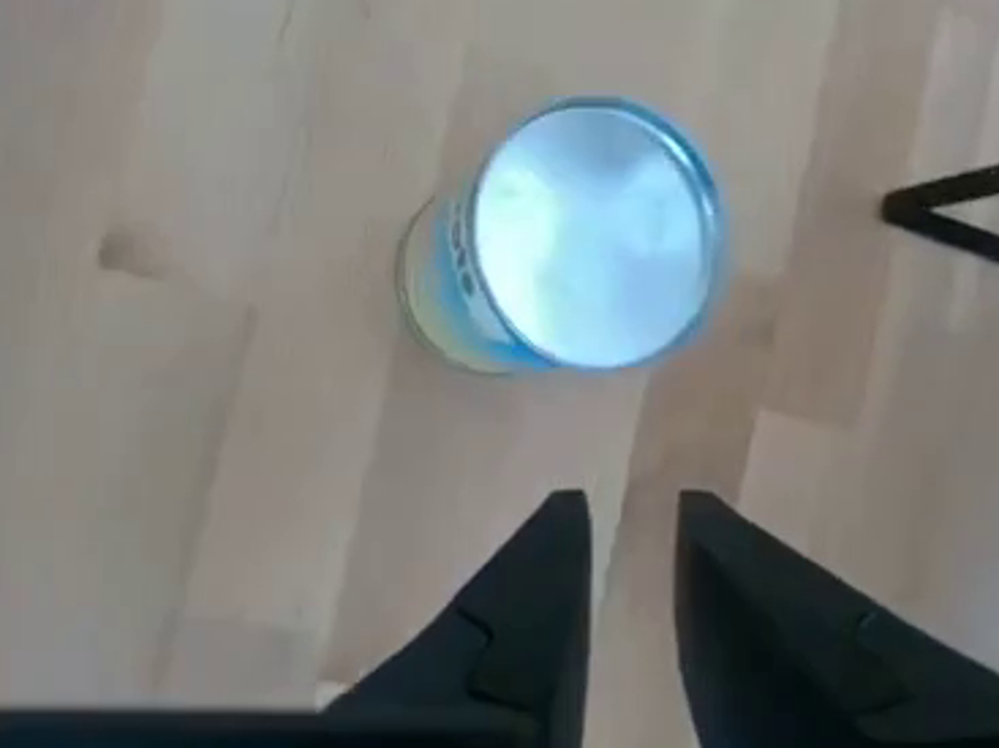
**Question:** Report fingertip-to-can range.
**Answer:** 11.4cm

